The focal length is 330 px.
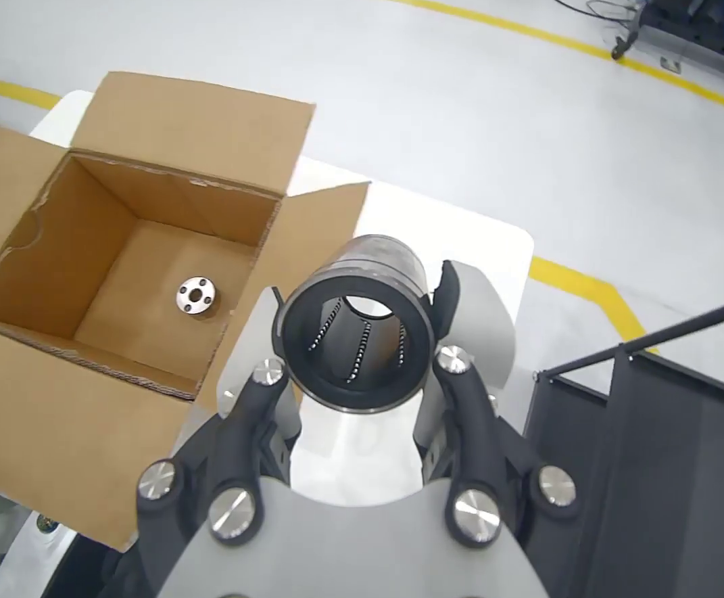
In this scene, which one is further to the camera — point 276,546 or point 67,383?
point 67,383

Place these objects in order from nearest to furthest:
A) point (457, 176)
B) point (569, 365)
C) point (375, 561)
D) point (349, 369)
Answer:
point (375, 561) → point (349, 369) → point (569, 365) → point (457, 176)

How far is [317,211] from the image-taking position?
1.061 feet

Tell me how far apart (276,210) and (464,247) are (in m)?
0.31

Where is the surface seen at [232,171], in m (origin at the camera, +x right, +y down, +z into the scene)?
(-0.152, -0.148, 0.367)

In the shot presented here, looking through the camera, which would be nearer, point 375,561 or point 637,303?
point 375,561

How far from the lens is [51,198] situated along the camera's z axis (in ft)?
1.25

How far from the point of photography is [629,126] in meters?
1.44

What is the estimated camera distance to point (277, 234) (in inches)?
13.41

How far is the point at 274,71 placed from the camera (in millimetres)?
1557

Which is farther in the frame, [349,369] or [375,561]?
[349,369]

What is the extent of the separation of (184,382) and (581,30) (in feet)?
8.65

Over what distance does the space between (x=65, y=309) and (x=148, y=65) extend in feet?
5.85

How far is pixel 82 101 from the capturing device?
61.3 centimetres

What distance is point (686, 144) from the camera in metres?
1.41

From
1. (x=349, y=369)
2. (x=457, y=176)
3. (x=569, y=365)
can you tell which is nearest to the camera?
(x=349, y=369)

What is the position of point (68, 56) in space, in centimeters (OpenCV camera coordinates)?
(-162.6, -133.6, 159.2)

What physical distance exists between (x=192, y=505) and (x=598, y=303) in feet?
4.50

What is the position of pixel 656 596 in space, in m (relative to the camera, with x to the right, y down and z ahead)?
(0.539, 0.548, 0.508)

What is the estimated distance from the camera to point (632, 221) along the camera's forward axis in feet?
4.09

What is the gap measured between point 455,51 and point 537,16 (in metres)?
0.68

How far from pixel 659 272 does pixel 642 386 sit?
2.746 feet

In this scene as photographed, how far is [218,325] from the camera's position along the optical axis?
1.544 ft
